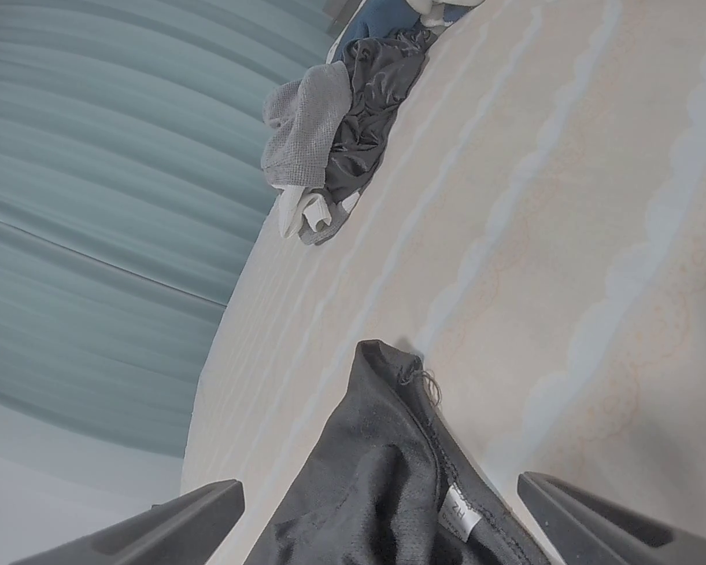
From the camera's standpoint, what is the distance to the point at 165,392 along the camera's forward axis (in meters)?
1.854

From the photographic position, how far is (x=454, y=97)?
0.245 meters

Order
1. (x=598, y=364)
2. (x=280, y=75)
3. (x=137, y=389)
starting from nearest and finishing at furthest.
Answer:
(x=598, y=364) → (x=280, y=75) → (x=137, y=389)

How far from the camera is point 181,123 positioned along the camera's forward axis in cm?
127.4

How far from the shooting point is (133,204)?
1358mm

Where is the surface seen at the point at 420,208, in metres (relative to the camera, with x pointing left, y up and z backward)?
(-0.049, 0.055, -0.218)

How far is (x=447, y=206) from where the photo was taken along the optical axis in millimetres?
190

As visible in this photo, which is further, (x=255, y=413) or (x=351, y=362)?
(x=255, y=413)

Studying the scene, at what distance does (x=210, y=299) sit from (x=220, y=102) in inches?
41.37

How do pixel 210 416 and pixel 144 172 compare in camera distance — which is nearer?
pixel 210 416

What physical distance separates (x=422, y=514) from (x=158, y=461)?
291.2cm

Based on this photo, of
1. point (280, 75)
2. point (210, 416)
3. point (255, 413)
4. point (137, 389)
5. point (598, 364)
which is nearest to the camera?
point (598, 364)

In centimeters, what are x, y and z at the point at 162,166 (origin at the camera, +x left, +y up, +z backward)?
(93.6, 59.5, -133.0)

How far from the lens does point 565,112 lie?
5.18 inches

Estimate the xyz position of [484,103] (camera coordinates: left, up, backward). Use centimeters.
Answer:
(-9.5, 13.8, -20.2)

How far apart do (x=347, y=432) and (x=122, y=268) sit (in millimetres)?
1839

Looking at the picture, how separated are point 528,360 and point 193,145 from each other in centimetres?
165.1

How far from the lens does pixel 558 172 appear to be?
0.124 m

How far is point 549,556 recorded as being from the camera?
0.058 m

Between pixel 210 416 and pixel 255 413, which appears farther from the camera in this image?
pixel 210 416

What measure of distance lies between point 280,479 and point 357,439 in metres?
0.149

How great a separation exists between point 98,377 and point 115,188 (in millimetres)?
1274

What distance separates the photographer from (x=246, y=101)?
51.86 inches
